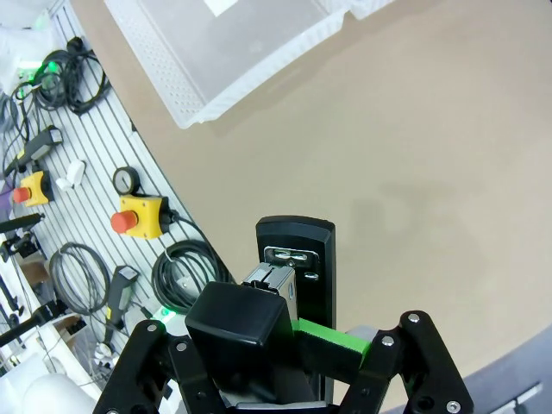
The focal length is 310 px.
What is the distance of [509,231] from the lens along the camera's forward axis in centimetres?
31.4

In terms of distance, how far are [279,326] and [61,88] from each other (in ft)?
2.510

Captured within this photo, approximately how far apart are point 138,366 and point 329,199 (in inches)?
11.96

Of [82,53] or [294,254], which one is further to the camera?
[82,53]

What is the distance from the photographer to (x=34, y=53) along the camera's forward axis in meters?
0.529

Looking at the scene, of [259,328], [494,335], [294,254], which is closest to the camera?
[259,328]

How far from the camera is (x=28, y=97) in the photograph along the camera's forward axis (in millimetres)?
569

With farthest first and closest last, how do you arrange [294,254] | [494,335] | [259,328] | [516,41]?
1. [494,335]
2. [516,41]
3. [294,254]
4. [259,328]

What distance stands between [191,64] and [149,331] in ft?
1.173

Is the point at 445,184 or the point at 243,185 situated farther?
the point at 243,185

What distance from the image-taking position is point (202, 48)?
1.174 ft

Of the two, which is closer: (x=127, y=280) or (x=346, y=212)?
(x=346, y=212)

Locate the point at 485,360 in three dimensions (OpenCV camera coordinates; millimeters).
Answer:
(309, 219, 354)

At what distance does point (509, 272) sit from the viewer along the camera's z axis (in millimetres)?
323

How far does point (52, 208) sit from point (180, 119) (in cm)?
60.3

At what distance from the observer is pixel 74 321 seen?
28.93 inches

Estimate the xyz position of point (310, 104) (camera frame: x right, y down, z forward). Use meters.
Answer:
(0.040, -0.124, 0.344)

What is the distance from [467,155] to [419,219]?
9.5cm

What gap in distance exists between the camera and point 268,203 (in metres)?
0.383

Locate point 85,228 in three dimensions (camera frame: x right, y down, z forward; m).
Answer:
(-0.451, 0.036, 0.651)

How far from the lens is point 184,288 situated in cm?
59.0

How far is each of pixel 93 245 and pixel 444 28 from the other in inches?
30.96

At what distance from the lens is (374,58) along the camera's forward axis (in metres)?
0.314
